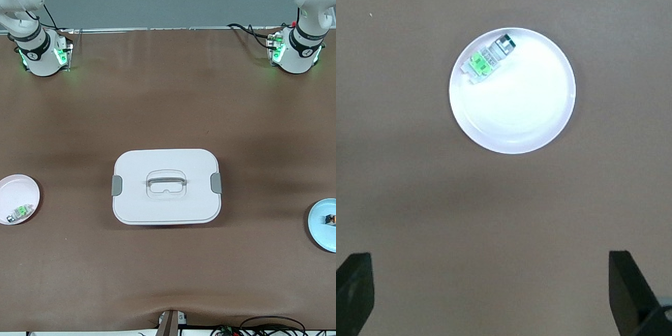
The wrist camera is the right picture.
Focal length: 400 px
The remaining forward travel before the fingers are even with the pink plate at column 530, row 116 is 44 centimetres.
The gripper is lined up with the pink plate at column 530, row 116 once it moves 3 centimetres right and 0 centimetres up.
